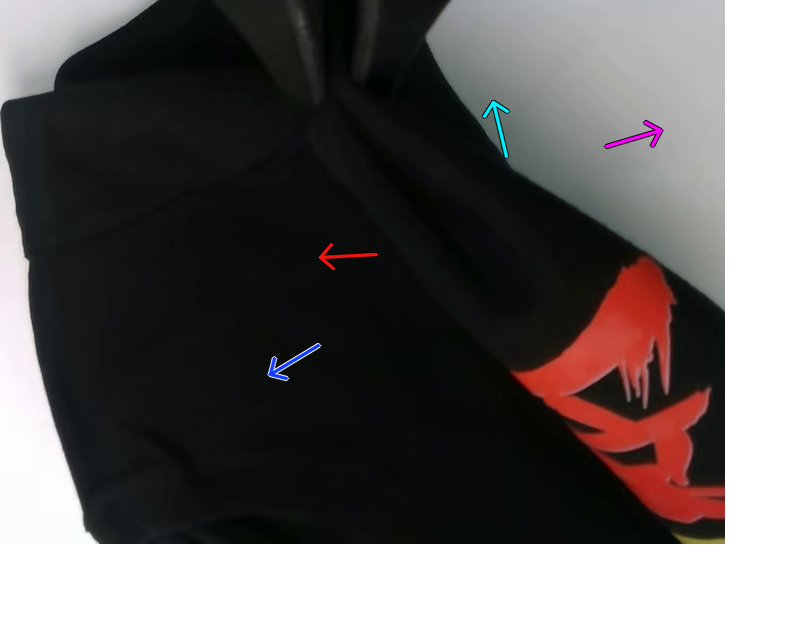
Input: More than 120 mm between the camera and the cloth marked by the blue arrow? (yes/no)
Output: Yes.
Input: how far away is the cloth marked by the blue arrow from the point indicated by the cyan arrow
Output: Around 130 mm.
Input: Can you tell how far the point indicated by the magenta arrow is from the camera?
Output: Around 238 mm.
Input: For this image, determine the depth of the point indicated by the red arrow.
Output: Around 257 mm.
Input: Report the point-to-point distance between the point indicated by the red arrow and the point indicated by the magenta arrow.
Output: Around 128 mm.
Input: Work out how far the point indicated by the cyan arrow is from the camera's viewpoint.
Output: Around 248 mm.
